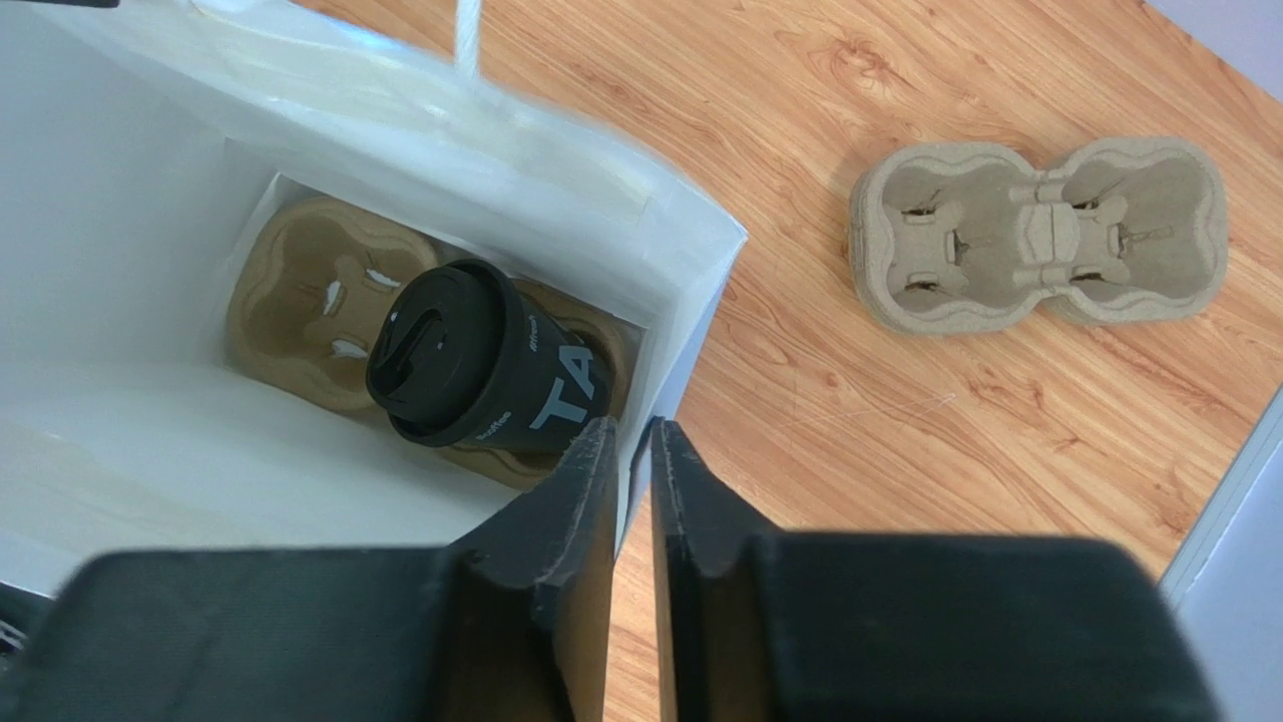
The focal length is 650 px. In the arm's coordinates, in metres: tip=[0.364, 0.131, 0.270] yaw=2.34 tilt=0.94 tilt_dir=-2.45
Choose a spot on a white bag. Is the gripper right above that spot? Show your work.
White bag: at (135, 219)
Going straight down, the gripper lands at: (591, 407)
Offset right in the picture ≈ -0.192 m
Offset up in the picture ≈ 0.081 m
Picture right, in the arm's axes = (cos(yaw), sin(yaw)) = (cos(2.34), sin(2.34)) = (-0.696, 0.718)
Picture up, in the arm's axes = (-sin(yaw), cos(yaw)) = (-0.718, -0.696)
Move = offset right · picture right + offset up · picture up = -0.192 · (-0.696, 0.718) + 0.081 · (-0.718, -0.696) = (0.075, -0.194) m
Target = tip + move = (0.364, 0.131) + (0.075, -0.194) = (0.439, -0.063) m
Distance to move = √(0.075² + (-0.194)²) = 0.208 m
Lined up (within 0.02 m)? 0.208 ≥ 0.02, so no
